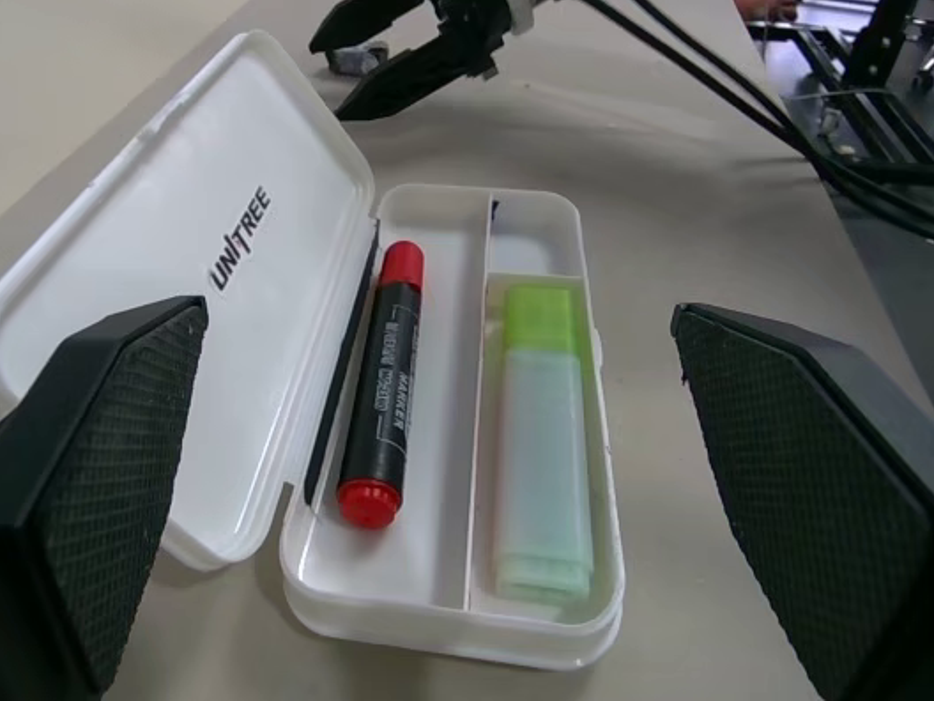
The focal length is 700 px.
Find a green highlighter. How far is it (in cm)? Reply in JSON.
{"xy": [545, 436], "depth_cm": 19.9}
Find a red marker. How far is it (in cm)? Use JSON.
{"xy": [377, 386], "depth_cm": 20.9}
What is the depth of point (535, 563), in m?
0.169
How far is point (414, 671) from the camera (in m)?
0.165
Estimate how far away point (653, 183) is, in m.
0.326
